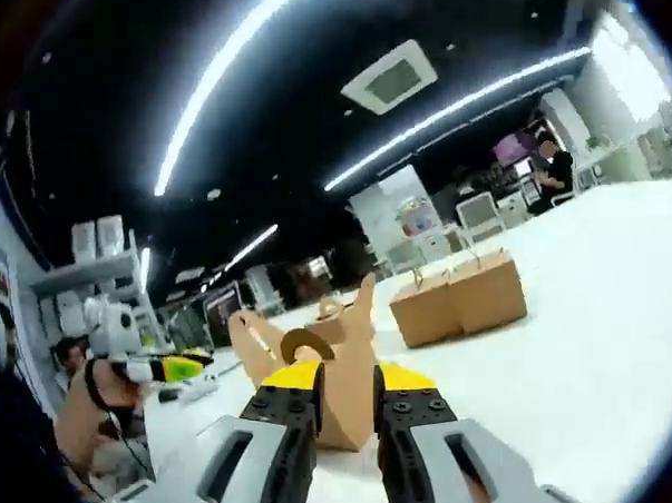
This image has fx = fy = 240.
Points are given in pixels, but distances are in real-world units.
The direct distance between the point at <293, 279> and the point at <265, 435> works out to 5.57 meters.
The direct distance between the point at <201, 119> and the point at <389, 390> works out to 2.40 meters.
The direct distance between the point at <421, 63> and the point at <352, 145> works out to 1.71 meters.
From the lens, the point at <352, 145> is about 3.27 meters away.
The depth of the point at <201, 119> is 1.66 meters.
